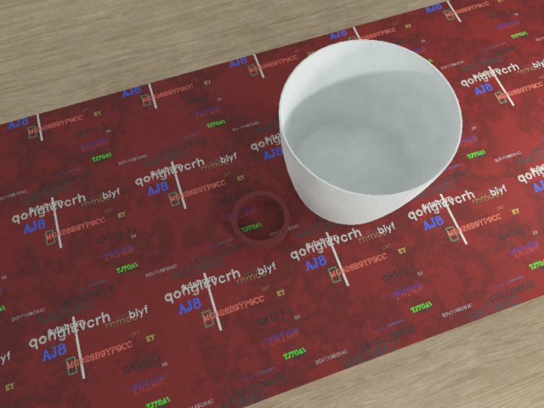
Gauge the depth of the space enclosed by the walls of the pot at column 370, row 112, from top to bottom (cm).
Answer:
18
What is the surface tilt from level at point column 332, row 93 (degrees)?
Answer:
81
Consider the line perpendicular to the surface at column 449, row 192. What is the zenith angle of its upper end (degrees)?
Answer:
0
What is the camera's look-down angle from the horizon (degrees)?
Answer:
69
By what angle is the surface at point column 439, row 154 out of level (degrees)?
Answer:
84
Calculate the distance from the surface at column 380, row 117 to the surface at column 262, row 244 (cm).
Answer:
30
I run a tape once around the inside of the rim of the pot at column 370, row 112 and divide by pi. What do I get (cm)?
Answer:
24
